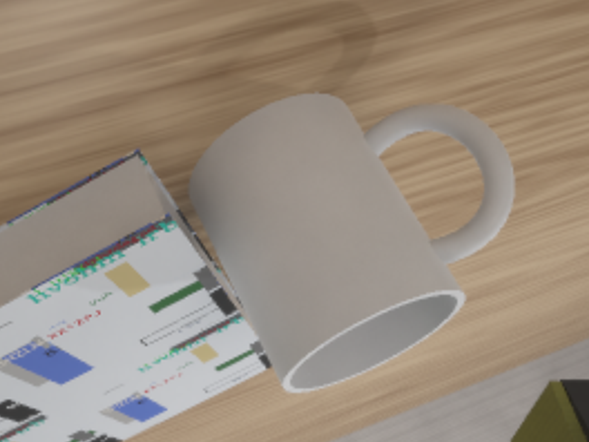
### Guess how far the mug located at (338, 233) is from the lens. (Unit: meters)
Depth: 0.255 m.

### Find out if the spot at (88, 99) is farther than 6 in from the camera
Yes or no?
Yes.

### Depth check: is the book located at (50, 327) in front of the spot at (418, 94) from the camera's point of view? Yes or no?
Yes.

